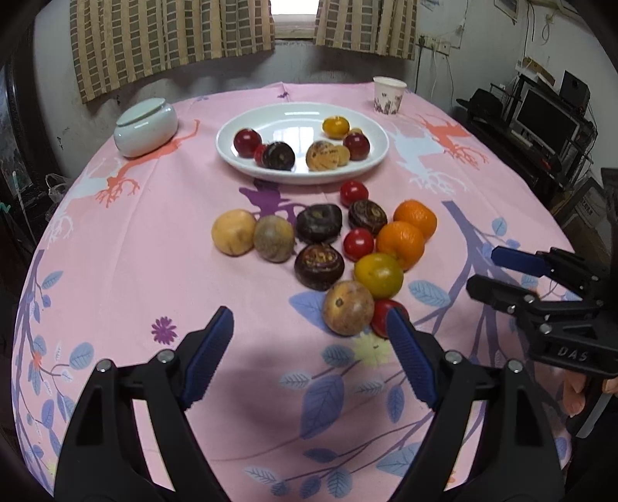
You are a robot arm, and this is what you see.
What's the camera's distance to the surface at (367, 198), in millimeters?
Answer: 259 millimeters.
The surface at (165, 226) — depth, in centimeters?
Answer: 23.7 centimeters.
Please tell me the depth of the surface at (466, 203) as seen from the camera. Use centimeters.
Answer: 28.1 centimeters.
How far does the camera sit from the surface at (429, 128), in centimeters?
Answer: 41.7 centimeters.
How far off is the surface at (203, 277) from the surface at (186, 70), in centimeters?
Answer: 103.9 centimeters.
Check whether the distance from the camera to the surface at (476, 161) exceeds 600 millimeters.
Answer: No.
